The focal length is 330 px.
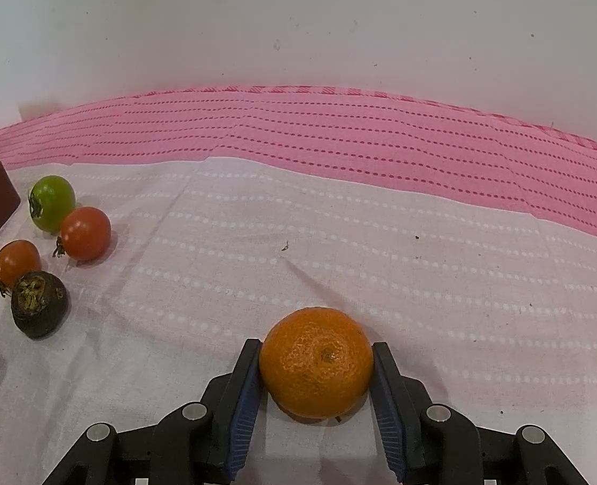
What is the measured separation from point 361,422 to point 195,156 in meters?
0.207

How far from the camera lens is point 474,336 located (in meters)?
0.130

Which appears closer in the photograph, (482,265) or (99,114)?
(482,265)

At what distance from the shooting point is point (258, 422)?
0.108m

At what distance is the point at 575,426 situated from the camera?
0.299 feet

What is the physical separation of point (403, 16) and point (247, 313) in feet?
0.978

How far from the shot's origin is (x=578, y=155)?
237mm

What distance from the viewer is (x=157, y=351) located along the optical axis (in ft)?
0.414

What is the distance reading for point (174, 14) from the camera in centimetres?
27.7

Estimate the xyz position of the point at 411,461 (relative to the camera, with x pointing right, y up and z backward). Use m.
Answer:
(0.026, -0.051, -0.061)

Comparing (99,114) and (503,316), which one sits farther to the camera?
(99,114)

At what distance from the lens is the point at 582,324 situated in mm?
127

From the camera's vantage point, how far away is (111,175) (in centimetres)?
22.7

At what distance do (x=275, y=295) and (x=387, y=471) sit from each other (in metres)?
0.089

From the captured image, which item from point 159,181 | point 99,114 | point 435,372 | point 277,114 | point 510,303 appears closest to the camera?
point 435,372

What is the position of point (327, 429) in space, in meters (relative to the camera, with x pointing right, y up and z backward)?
(0.010, -0.068, -0.106)

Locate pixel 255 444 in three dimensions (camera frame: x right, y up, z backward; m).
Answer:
(-0.016, -0.072, -0.102)

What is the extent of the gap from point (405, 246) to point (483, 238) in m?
0.052

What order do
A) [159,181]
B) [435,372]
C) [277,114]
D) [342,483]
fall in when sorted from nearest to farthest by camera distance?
[342,483], [435,372], [159,181], [277,114]

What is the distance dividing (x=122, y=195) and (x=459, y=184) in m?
0.234

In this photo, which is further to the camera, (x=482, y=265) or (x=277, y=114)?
(x=277, y=114)

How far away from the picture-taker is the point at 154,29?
0.290 metres

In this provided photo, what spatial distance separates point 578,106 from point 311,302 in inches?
14.80
